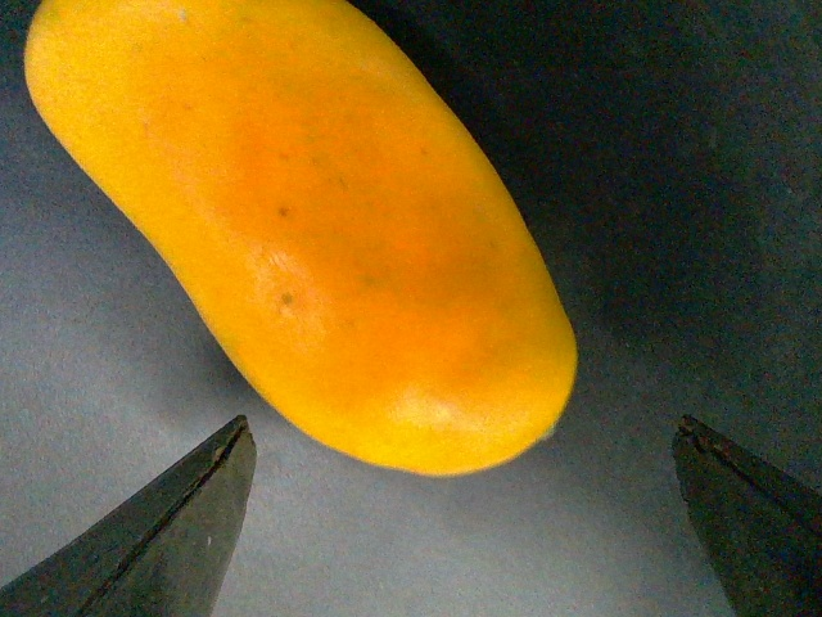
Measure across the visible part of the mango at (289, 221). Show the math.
Real size ≈ 5.7 cm
Endpoints: (191, 299), (442, 102)
Size in the image = √((442 - 191)² + (299 - 102)²) = 319 px
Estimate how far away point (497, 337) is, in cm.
8.9
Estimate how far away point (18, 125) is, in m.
0.111
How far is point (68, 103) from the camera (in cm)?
8.1
